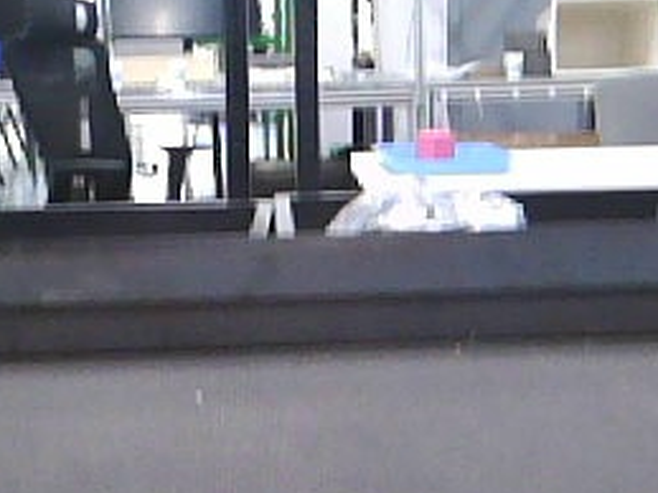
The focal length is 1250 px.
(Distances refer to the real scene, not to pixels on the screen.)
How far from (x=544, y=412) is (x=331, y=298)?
0.255 meters

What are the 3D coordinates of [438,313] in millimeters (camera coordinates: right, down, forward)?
(90, 56, 1037)

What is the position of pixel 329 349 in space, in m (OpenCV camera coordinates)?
(0.000, 0.083, 1.004)

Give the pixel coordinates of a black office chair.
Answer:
(57, 95)

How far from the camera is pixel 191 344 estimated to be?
101.6 cm

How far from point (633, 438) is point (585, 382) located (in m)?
0.118

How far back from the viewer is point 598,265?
1049 mm

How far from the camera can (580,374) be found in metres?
0.912

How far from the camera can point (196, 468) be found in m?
0.731

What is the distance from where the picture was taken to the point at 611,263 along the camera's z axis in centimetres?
105.0

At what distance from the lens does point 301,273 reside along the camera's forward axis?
3.337 feet

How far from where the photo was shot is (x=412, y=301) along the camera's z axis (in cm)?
103.3

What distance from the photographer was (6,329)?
997mm
